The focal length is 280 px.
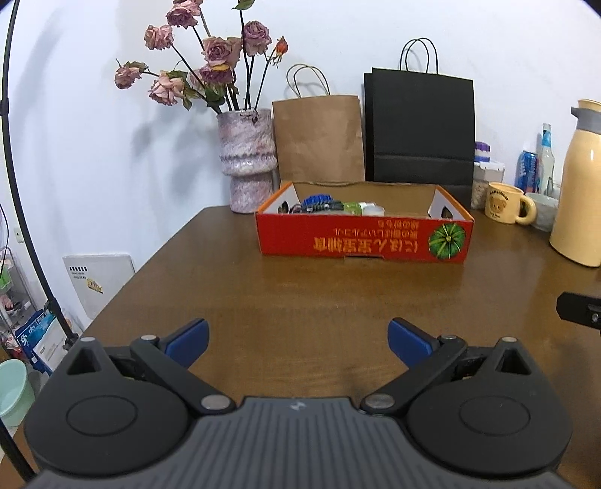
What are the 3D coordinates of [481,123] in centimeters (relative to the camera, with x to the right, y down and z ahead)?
(51.2, -35.6, 60.0)

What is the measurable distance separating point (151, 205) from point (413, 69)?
2.780 feet

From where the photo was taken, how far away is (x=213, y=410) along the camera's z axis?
0.06m

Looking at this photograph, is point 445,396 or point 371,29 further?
point 371,29

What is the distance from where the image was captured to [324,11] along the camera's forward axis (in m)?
0.51

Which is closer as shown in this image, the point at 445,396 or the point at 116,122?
the point at 445,396

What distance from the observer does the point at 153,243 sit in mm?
841

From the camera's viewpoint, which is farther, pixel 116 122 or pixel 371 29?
pixel 116 122

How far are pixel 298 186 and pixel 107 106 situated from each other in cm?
67.4

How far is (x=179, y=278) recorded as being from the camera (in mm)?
396

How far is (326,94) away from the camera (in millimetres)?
620

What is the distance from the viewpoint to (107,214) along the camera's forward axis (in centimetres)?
80.5

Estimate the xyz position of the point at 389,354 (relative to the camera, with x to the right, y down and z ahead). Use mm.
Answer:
(86, 98, 243)

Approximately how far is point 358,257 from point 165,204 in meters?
0.63

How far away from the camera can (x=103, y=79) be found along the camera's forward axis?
0.60 metres

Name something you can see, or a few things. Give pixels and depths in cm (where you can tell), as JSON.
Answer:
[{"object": "white tape roll", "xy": [373, 210]}, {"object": "brown paper bag", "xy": [319, 138], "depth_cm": 61.0}, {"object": "green bottle", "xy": [353, 207]}, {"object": "black paper bag", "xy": [421, 132], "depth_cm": 53.8}, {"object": "brown table", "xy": [301, 301], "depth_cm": 33.4}]

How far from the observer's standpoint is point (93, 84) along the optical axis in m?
0.60

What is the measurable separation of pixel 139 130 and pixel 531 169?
3.816ft
